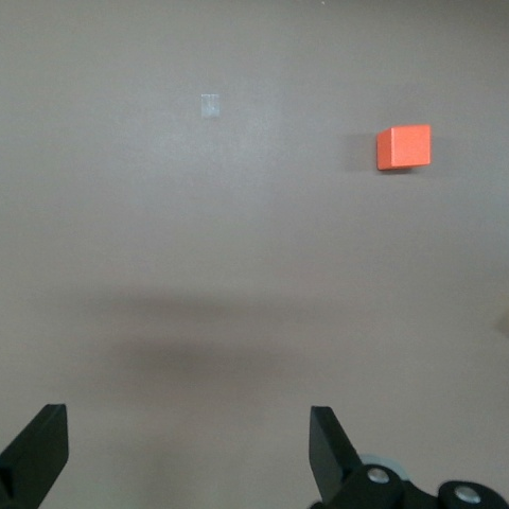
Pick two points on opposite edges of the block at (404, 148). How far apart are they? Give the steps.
Physical size ≈ 5.3 cm
Opposite edges: (403, 125), (405, 167)
Size in pixels = sqrt((405 - 403)^2 + (167 - 125)^2) = 42 px
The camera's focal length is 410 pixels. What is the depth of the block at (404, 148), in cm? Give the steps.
Depth = focal length * physical size / size in pixels = 410 * 5.3 / 42 = 51.7 cm
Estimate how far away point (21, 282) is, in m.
0.58
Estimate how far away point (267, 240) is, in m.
0.57
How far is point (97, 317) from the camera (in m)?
0.59
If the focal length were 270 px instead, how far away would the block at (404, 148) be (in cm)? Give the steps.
Depth = focal length * physical size / size in pixels = 270 * 5.3 / 42 = 34.1 cm
